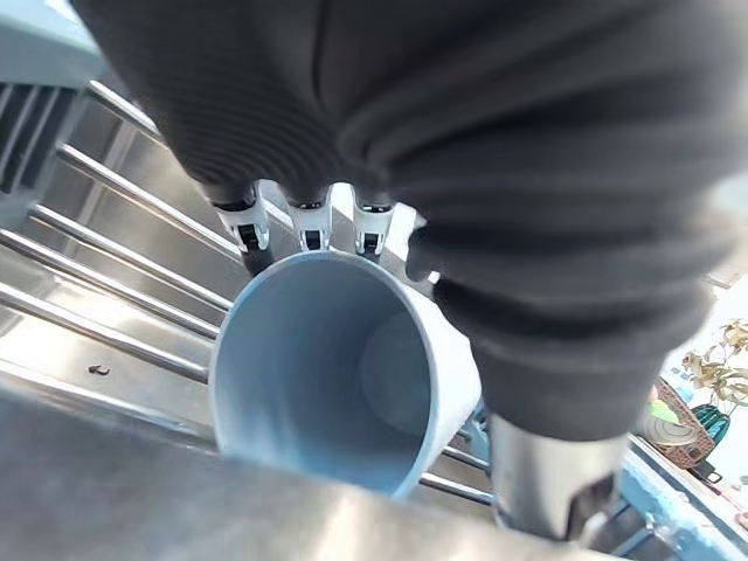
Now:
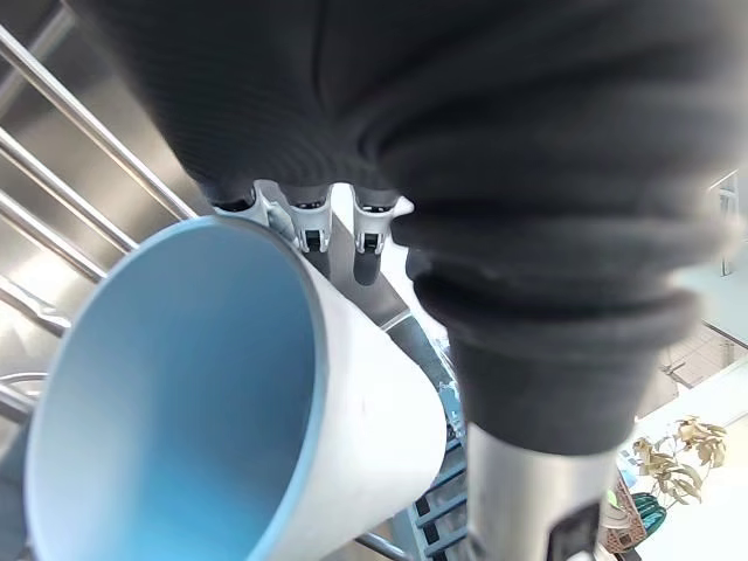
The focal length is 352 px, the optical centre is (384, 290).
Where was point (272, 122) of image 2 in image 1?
on the gripper
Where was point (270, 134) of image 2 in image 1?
on the gripper
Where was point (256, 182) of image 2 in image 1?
on the gripper
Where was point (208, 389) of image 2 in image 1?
[420, 379]
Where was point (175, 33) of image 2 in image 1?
on the gripper
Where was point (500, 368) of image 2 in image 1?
on the gripper
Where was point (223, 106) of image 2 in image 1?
on the gripper
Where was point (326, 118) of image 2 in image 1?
on the gripper
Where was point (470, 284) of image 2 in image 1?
on the gripper
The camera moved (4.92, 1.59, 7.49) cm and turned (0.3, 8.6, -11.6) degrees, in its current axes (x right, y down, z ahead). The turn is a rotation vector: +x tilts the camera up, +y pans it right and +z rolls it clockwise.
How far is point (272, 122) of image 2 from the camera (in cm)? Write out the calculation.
In image 1: it moves with the camera, so can't triangulate
Estimated depth ≈ 8.6 cm
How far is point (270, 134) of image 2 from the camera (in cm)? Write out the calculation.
In image 1: it moves with the camera, so can't triangulate
Estimated depth ≈ 8.9 cm
